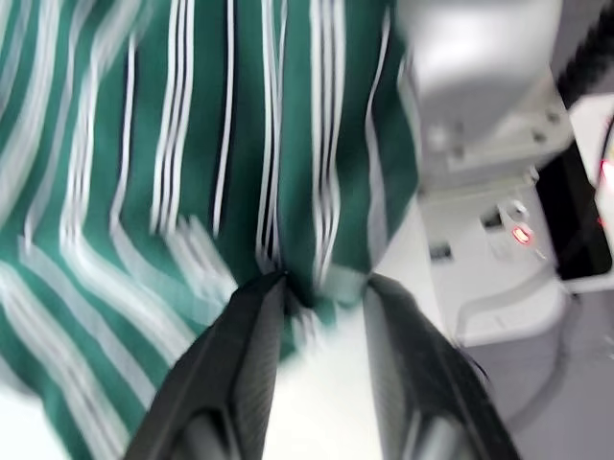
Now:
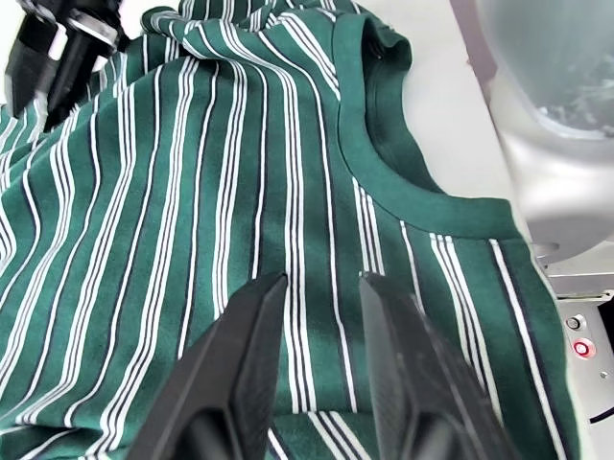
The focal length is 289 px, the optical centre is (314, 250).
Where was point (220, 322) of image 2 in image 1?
on the gripper
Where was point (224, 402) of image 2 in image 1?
on the gripper
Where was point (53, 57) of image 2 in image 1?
out of view
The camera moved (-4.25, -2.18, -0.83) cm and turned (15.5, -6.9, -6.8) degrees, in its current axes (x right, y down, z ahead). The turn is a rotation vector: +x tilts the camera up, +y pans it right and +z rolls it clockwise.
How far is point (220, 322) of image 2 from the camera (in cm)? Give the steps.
In image 1: it moves with the camera, so can't triangulate
Depth by eye ≈ 6.9 cm
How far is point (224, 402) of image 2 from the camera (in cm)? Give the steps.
In image 1: it moves with the camera, so can't triangulate
Depth by eye ≈ 5.4 cm
